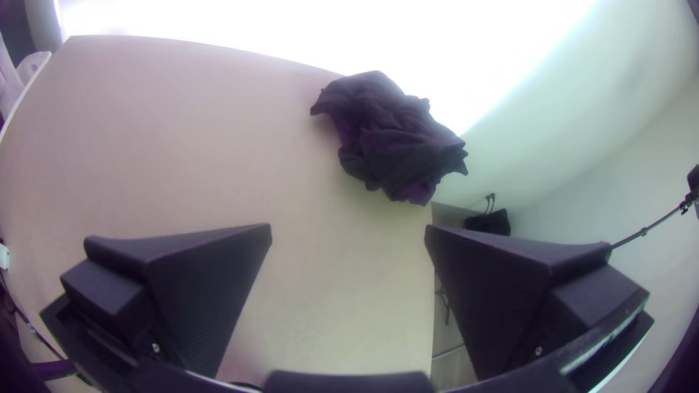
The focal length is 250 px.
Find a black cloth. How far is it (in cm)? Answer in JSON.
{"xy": [401, 151], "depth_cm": 37.4}
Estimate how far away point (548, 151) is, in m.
0.898
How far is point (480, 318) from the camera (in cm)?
6.1
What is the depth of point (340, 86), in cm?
45.5
